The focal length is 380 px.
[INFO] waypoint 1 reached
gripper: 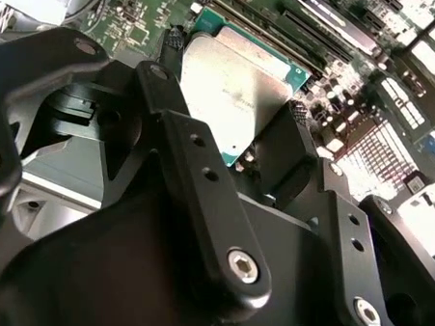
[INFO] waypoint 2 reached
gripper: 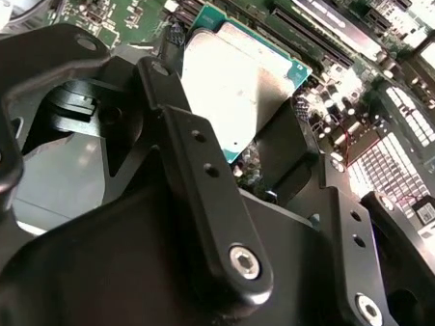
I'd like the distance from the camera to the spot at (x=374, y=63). ~27.7 centimetres
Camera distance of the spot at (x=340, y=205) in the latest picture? ~10.6 centimetres
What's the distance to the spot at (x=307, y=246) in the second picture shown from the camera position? ~9.5 centimetres
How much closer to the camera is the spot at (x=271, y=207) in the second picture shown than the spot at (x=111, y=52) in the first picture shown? 28.0 centimetres
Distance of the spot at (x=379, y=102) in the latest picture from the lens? ~37.2 centimetres
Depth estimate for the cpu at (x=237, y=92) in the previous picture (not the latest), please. ~14.8 centimetres
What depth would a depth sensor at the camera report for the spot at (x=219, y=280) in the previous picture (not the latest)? ~6.4 centimetres
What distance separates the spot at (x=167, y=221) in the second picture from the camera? ~7.9 centimetres
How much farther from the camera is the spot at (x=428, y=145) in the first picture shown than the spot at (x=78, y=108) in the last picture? 21.6 centimetres
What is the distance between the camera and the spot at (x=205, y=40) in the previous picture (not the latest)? ~13.7 centimetres
